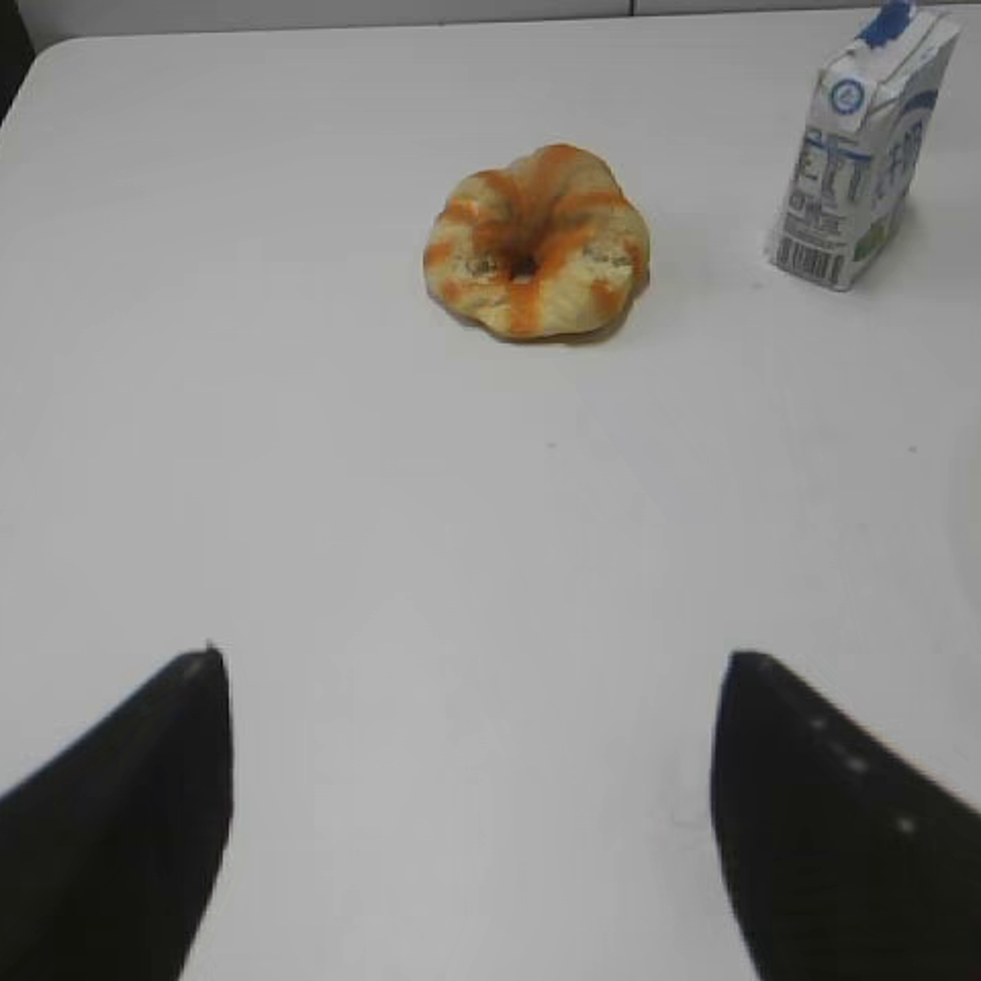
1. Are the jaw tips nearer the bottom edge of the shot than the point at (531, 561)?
Yes.
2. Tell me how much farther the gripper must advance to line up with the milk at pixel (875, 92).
34.4 centimeters.
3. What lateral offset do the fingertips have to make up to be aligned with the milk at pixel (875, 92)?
17.2 centimeters to the right.
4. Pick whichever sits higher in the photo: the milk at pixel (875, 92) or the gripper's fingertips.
The milk at pixel (875, 92).
